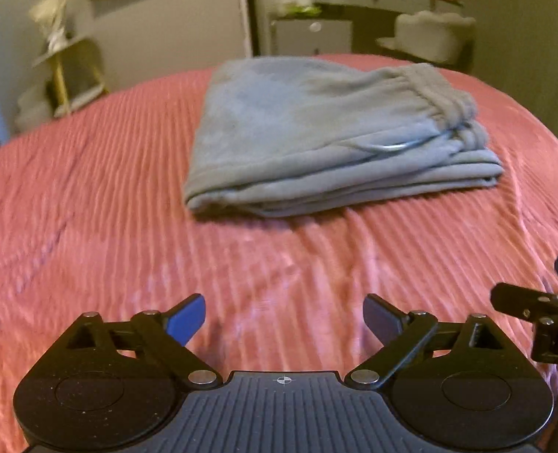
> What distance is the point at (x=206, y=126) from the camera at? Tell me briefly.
Looks like 25.8 cm.
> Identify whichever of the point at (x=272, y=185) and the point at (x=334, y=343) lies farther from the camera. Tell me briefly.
The point at (x=272, y=185) is more distant.
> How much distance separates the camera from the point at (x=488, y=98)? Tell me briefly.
Approximately 46.8 cm.
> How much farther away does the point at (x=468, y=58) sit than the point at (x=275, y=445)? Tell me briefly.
The gap is 116.5 cm.
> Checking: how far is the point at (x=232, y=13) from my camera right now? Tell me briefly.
It's about 146.4 cm away.
